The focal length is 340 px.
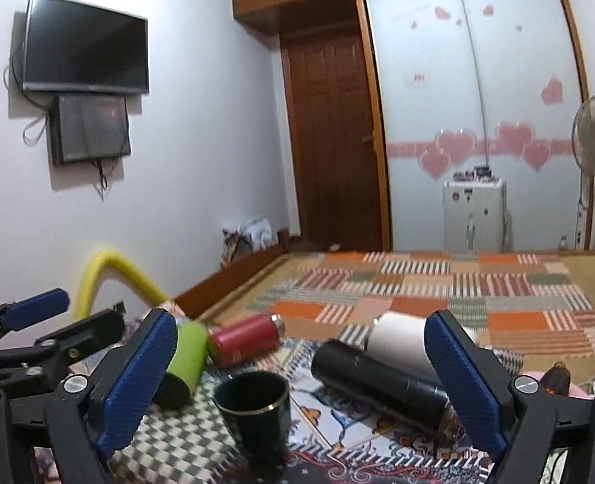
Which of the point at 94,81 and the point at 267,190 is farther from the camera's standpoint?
the point at 267,190

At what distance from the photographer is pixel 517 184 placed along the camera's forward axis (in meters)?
1.903

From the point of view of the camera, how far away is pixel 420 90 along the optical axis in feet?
6.574

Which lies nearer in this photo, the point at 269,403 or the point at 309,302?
the point at 269,403

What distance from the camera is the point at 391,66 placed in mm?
2024

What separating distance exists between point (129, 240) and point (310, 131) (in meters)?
2.008

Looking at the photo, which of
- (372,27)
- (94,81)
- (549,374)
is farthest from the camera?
(372,27)

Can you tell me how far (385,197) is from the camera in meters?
2.286

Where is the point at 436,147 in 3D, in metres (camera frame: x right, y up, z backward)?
(0.934, 0.623, -2.073)

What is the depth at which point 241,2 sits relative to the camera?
2.175 meters

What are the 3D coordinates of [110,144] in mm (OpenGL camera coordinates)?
(-818, 412, -1272)

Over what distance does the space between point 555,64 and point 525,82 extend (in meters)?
0.311

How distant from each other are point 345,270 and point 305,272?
16.9cm

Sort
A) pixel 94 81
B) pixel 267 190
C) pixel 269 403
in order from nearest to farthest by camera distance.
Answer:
pixel 269 403
pixel 94 81
pixel 267 190

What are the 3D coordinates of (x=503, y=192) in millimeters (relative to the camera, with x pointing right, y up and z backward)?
(1203, 272, -1699)

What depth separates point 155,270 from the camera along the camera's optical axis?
1656mm

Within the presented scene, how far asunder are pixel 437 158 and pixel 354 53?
50.23 inches

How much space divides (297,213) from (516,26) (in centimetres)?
251.2

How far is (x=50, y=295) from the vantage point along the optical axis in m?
0.192

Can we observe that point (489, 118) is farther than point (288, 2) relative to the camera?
No

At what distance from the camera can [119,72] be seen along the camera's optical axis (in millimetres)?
1249

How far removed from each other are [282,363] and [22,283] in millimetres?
1098

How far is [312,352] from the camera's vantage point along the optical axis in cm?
51.8
